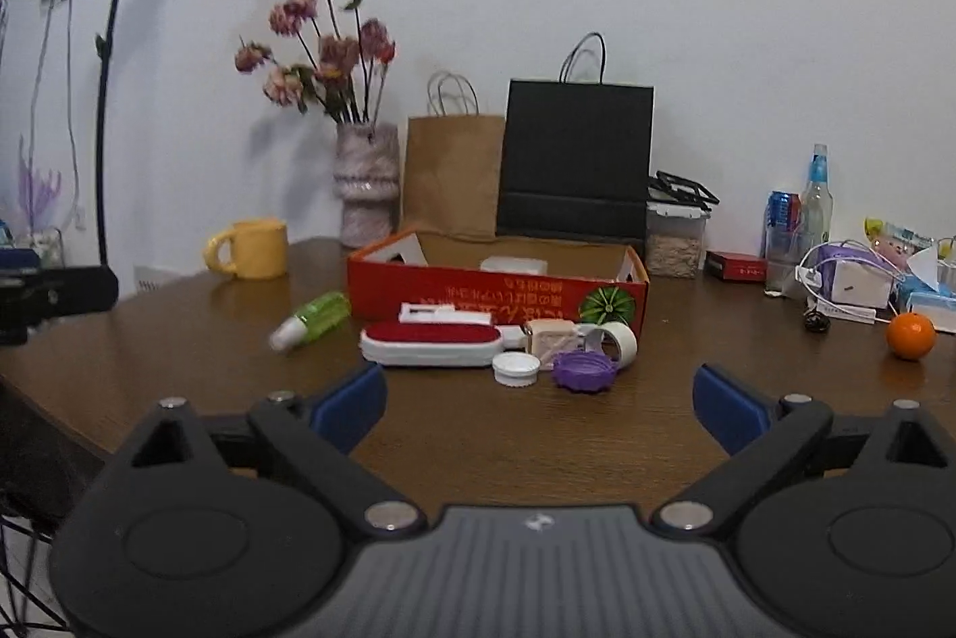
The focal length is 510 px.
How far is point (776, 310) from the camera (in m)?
0.673
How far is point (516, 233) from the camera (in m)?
0.869
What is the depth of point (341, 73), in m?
0.786
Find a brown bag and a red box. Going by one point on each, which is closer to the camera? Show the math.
Brown bag: at (452, 153), depth: about 91.9 cm
Red box: at (422, 269), depth: about 52.1 cm
Compare the depths: 52.1 < 91.9
Closer: red box
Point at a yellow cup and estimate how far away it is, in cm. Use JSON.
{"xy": [256, 241], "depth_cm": 64.9}
